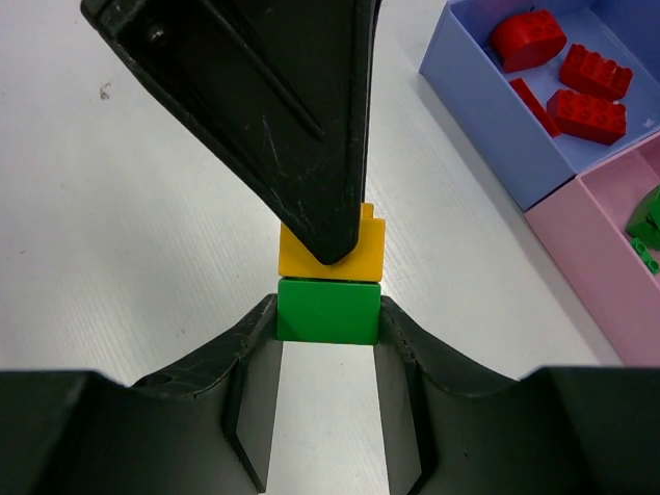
Q: quick q: the point at x=122, y=315 under 50 cm from the cam? Answer yes or no.
A: yes
Q: So which is further, the point at x=223, y=378 or the point at x=449, y=21?
A: the point at x=449, y=21
Q: Taking depth into account, what's the distance between the point at x=223, y=378 and the point at x=449, y=21, in centimetres?
A: about 33.7 cm
